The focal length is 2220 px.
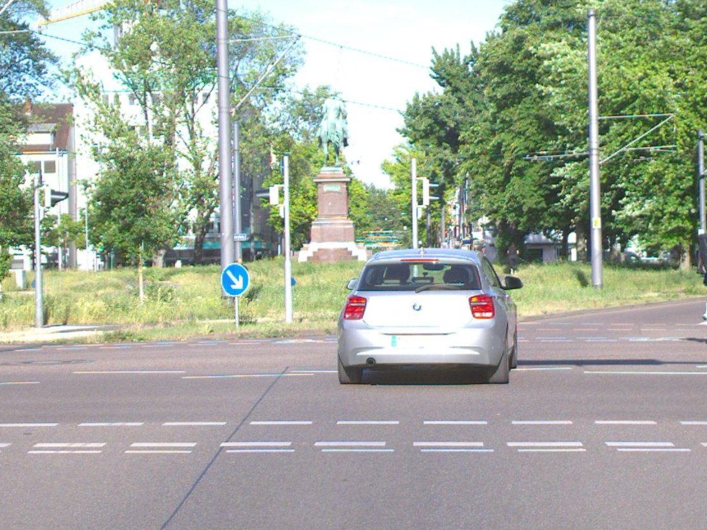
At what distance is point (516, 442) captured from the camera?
53.3ft

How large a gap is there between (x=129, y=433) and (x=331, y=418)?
188 centimetres

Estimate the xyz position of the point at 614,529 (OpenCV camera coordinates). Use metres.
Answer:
(1.39, 1.40, 11.77)

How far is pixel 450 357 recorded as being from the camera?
21821mm

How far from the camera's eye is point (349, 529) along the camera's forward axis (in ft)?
38.5

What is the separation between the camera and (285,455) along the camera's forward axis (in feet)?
50.7

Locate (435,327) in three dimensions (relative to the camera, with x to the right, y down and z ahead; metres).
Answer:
(0.81, 0.61, 21.81)

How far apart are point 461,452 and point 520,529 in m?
3.80

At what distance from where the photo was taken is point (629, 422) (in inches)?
709

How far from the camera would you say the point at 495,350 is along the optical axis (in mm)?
21850

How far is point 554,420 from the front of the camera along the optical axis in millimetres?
18016

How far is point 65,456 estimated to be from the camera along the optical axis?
1559 cm

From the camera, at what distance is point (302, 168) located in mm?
46849

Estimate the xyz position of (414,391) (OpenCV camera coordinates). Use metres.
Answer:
(0.59, 1.22, 21.56)
